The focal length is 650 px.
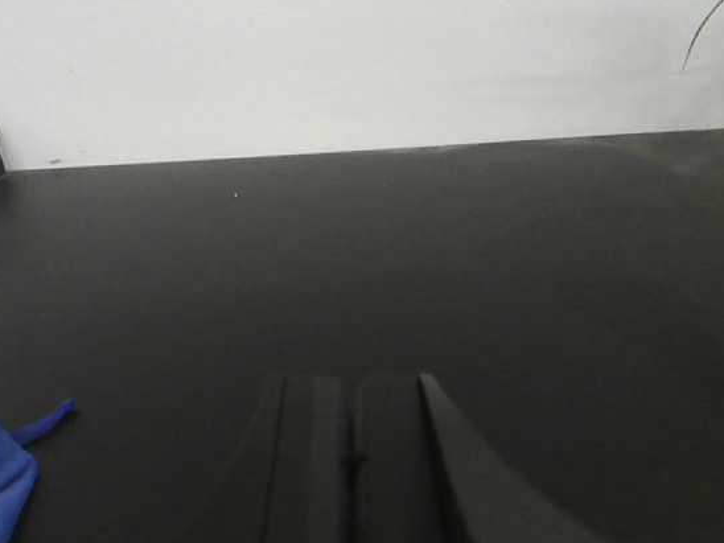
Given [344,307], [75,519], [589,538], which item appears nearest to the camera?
[589,538]

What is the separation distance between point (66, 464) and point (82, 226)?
34.2 cm

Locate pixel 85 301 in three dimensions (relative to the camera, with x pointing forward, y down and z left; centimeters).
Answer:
(51.2, 2.4, 21.6)

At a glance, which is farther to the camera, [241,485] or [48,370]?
[48,370]

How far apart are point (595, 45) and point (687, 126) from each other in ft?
0.579

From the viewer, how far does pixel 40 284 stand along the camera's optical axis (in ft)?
1.768

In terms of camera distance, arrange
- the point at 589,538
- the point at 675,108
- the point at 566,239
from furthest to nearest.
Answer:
the point at 675,108 → the point at 566,239 → the point at 589,538

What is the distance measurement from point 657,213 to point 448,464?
601 millimetres

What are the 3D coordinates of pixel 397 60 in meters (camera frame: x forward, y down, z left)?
(0.786, -0.255, -0.042)

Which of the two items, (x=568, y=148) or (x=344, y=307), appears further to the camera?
(x=568, y=148)

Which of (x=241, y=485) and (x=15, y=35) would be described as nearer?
(x=241, y=485)

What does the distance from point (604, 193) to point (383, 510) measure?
2.110 feet

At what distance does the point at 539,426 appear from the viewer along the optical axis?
0.372 metres

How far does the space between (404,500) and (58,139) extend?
823 mm

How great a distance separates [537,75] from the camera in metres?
0.813

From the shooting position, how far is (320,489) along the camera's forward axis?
85mm

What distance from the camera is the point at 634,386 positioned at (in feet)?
1.317

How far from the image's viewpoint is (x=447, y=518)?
82mm

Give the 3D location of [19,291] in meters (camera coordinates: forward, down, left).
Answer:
(0.531, 0.016, 0.277)

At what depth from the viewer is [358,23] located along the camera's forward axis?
760mm

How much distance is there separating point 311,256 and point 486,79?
0.387m

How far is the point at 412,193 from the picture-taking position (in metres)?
0.688

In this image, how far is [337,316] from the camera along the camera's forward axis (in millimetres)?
481
